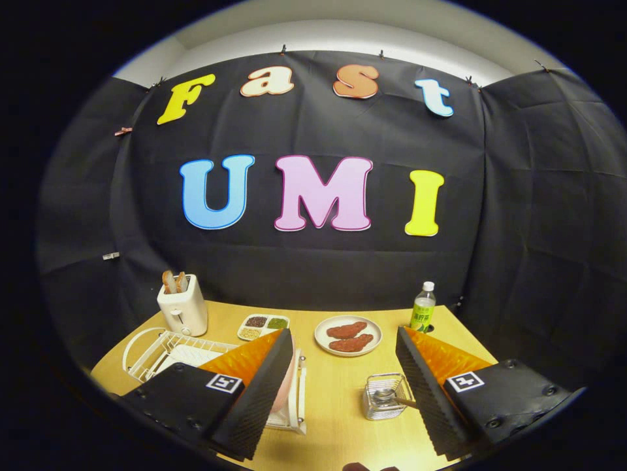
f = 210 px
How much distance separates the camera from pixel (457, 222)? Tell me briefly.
From the viewpoint of this photo, pixel (457, 222) is 75cm away.

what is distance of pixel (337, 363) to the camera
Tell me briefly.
The depth of pixel (337, 363) is 44cm.

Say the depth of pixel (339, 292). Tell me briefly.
From where the picture was taken, pixel (339, 292) is about 78cm away.

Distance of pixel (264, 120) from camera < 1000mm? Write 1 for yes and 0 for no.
1

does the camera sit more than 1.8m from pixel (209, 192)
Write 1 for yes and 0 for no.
0

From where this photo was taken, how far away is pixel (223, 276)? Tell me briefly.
The range from the camera to pixel (223, 276) is 77cm.

